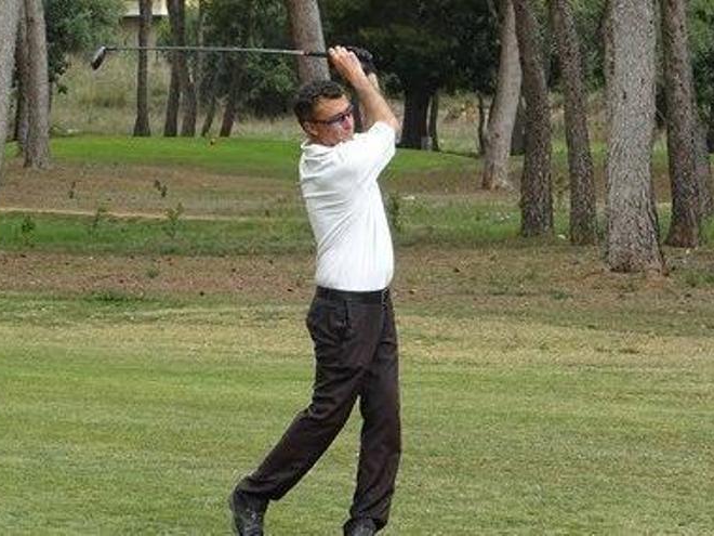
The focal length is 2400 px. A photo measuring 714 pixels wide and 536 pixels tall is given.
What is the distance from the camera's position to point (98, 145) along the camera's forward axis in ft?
241

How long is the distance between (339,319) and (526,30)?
26.8 m

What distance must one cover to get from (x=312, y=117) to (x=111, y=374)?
8.18 metres

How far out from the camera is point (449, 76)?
3122 inches

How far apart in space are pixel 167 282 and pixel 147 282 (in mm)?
241

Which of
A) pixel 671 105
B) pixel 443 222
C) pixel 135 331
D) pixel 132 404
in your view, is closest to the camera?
pixel 132 404

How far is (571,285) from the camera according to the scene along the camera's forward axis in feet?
95.2

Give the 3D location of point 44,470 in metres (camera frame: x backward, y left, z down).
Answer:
(-12.31, 1.60, 1.04)

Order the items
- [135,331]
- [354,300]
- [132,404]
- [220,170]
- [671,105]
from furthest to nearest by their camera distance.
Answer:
[220,170], [671,105], [135,331], [132,404], [354,300]

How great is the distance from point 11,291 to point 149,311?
2.66 metres

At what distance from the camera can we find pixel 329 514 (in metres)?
11.3

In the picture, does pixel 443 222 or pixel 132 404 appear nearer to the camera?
pixel 132 404

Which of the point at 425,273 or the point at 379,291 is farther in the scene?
the point at 425,273

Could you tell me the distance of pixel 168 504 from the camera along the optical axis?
1137cm

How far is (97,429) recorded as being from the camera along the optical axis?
14236mm

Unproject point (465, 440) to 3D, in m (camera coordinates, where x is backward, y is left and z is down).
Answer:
(-14.51, -0.66, 1.04)

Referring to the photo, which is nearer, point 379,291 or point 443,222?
point 379,291

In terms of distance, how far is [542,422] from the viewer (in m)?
15.7

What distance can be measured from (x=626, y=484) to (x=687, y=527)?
59.3 inches

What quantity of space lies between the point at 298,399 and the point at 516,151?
209ft

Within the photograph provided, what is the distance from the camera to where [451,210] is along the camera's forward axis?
157 feet

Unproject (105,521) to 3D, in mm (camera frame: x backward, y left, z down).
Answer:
(-10759, 1126, 1134)

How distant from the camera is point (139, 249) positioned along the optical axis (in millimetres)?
35536
